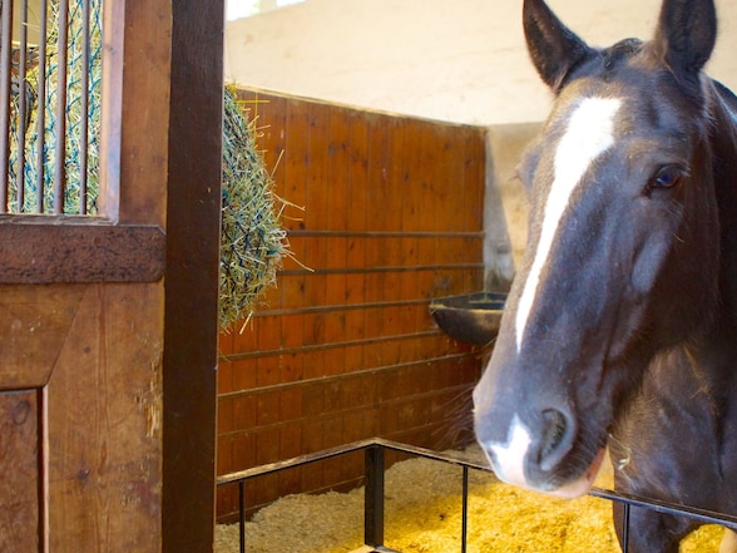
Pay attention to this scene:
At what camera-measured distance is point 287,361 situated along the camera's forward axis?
3.55 m

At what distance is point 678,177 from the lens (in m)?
1.13

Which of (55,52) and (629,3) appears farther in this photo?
(629,3)

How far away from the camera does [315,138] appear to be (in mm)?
3647

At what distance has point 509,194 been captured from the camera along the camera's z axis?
4705 millimetres

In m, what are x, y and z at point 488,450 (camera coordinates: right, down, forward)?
(0.16, 0.23, 0.98)

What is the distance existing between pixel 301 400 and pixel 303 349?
0.83 feet

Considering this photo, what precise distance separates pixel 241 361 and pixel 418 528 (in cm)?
109

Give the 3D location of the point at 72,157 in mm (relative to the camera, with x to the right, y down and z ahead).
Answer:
(-436, -175, 1085)

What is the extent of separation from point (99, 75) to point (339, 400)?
9.67 ft

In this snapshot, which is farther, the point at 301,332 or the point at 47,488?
the point at 301,332

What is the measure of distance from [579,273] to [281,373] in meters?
2.61

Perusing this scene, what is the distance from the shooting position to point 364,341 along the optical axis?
398 cm

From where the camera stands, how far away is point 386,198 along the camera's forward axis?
4.09 meters

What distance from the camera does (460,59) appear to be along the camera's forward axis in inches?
209

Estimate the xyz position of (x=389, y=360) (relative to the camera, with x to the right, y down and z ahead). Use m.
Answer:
(0.12, 0.48, 4.16)

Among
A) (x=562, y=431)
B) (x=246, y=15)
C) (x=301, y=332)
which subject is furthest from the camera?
(x=246, y=15)

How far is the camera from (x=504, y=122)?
4964 millimetres

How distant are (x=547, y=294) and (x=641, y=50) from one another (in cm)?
51

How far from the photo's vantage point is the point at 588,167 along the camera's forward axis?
1.10 m

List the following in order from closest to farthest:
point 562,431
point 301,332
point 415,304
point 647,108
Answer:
point 562,431
point 647,108
point 301,332
point 415,304

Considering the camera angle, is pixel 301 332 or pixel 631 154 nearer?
pixel 631 154

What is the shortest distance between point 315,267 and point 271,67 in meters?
3.72
